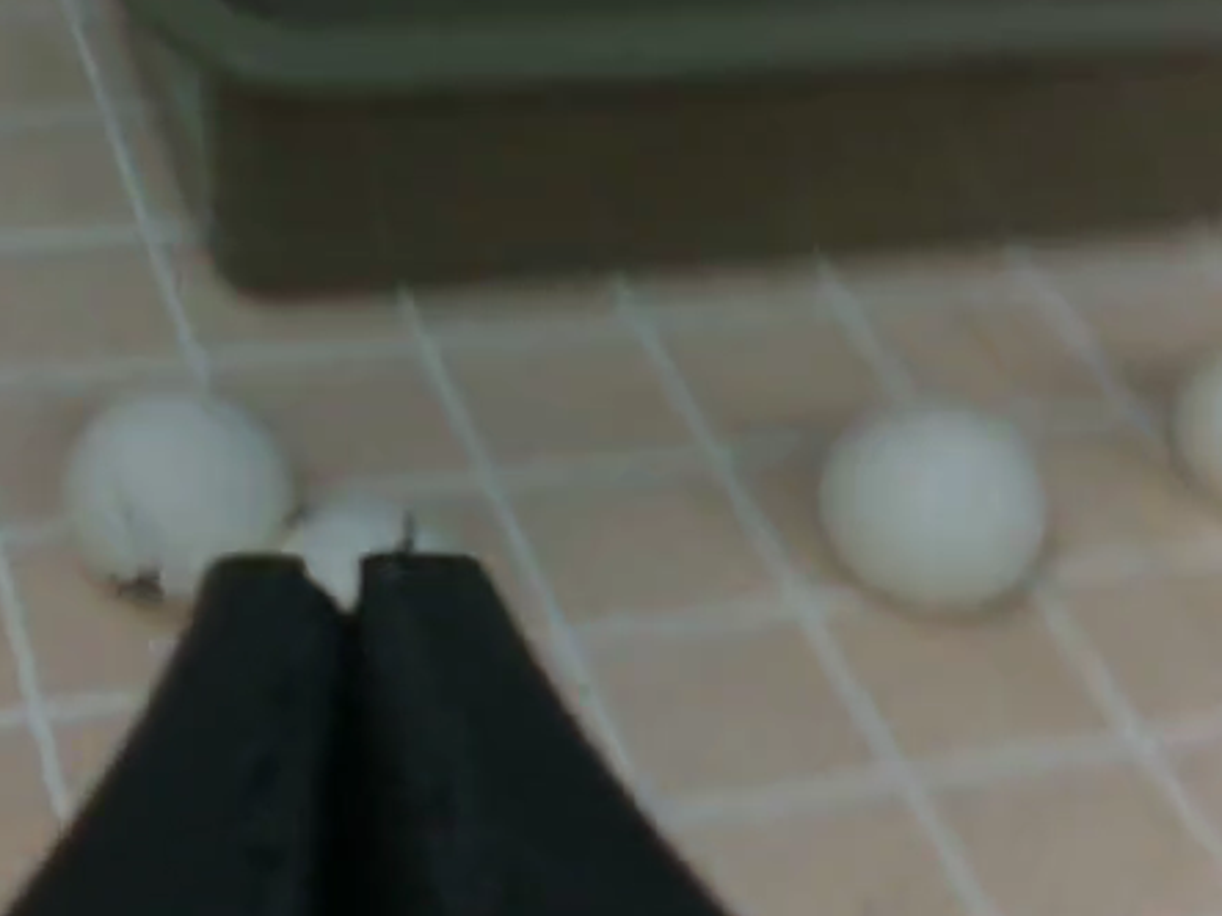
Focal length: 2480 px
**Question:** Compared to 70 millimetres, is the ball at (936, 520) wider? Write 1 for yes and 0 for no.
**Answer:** 0

